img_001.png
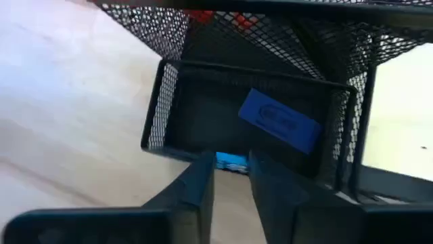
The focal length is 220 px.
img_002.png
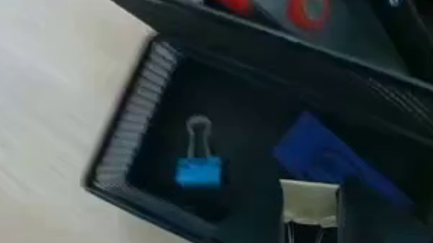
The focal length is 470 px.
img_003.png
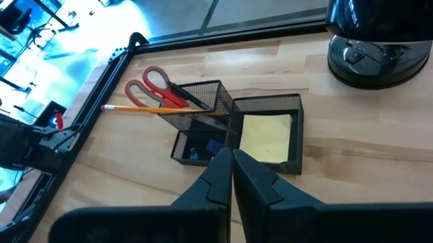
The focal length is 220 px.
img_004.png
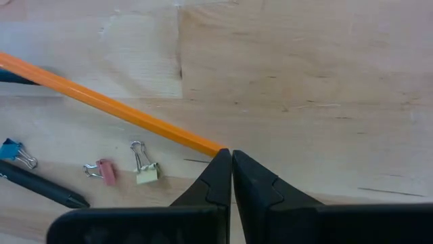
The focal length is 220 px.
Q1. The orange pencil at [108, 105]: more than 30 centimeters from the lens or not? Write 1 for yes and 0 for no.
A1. 0

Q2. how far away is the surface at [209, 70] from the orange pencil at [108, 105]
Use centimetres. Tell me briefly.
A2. Best guess: 5.8 centimeters.

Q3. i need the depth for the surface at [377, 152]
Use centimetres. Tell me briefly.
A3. I'd say 9.9 centimeters.

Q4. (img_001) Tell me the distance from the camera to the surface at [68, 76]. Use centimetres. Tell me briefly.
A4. I'd say 17.8 centimeters.

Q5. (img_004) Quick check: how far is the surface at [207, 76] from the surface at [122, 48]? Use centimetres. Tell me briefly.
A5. Straight line: 4.8 centimeters.

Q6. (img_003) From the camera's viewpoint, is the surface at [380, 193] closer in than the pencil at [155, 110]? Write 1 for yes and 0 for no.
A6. 1

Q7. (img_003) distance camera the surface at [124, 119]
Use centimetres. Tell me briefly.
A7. 55.5 centimeters, roughly.

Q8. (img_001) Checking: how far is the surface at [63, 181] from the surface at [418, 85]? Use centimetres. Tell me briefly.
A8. Around 25.6 centimeters.

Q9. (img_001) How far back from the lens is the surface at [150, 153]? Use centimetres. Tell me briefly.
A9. I'd say 16.2 centimeters.

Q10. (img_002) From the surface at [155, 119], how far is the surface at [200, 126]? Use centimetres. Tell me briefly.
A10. About 1.9 centimeters, straight-line.

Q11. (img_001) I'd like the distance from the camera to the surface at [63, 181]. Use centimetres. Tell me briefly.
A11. Close to 17.1 centimeters.

